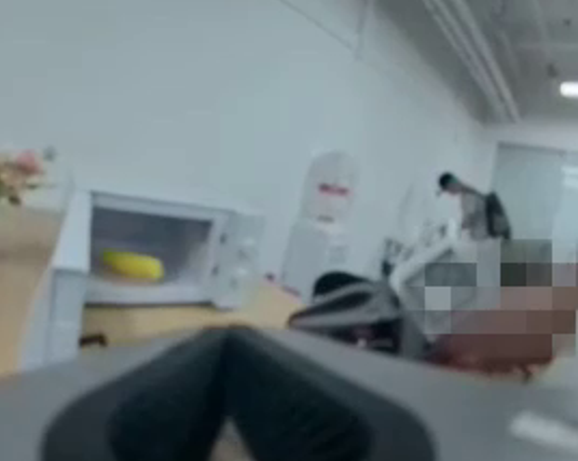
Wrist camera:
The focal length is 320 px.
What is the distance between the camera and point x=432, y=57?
3.347 m from the camera.
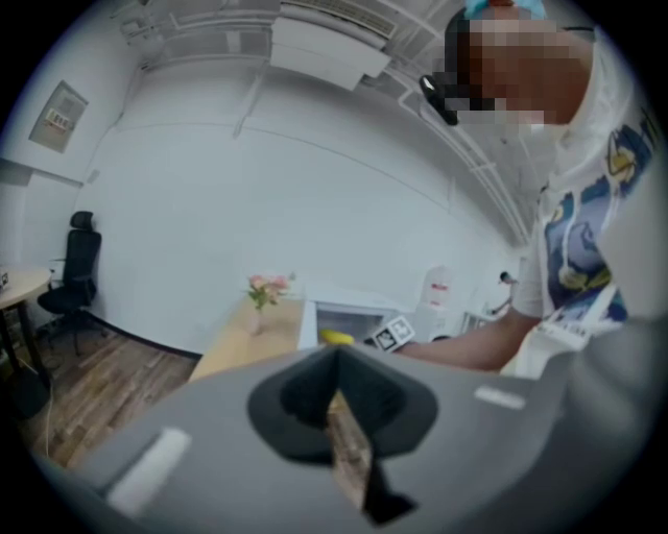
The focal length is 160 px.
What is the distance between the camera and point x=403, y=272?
1.668 m from the camera.
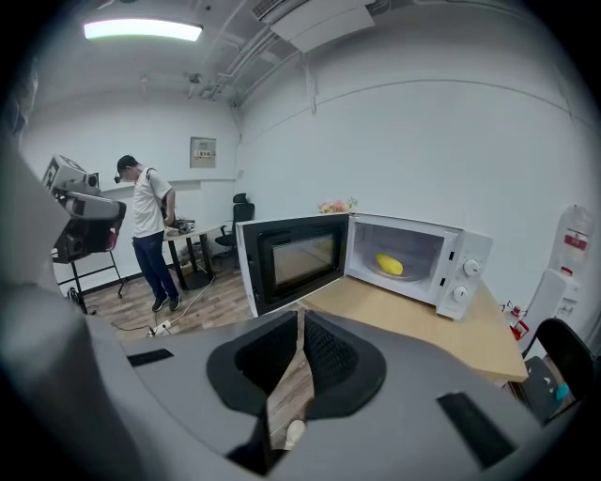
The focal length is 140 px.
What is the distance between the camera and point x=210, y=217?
2.312 m from the camera.
